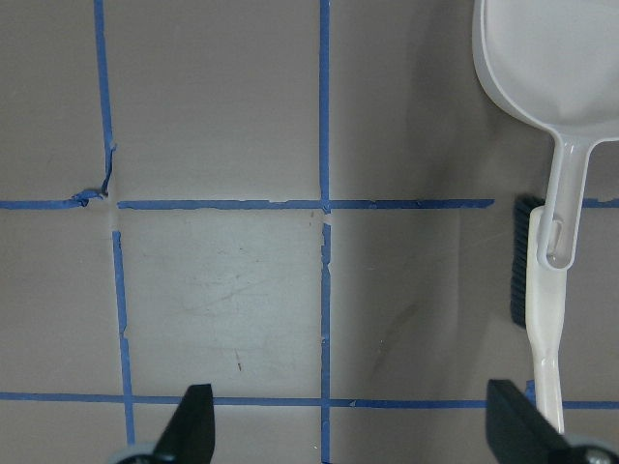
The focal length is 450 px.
**Question:** how long the handle at (573, 150) in real life
1) 0.072 m
2) 0.212 m
3) 0.123 m
4) 0.042 m
**Answer:** 3

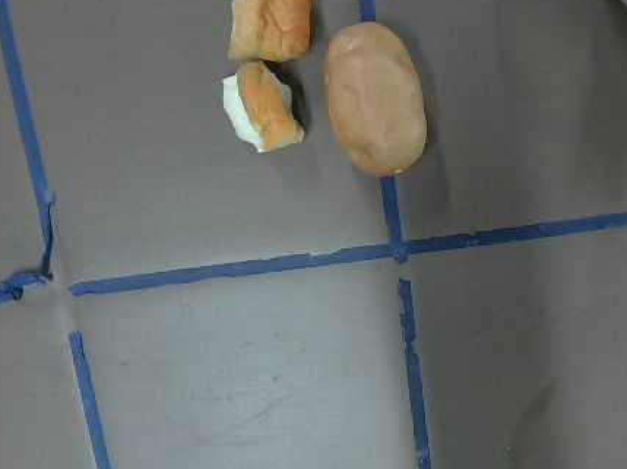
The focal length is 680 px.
**Question:** how long the potato at (370, 78) in real life
1) 0.041 m
2) 0.090 m
**Answer:** 2

